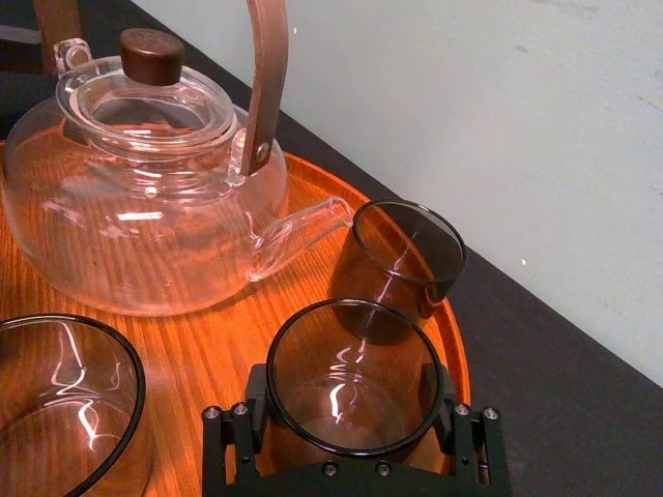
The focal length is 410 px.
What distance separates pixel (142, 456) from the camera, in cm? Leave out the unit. 14.2
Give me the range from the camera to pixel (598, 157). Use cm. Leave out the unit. 26.7
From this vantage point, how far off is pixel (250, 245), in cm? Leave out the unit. 20.6
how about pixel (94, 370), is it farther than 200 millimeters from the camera No
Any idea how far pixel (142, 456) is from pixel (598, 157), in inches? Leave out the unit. 11.9
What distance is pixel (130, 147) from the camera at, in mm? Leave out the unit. 174
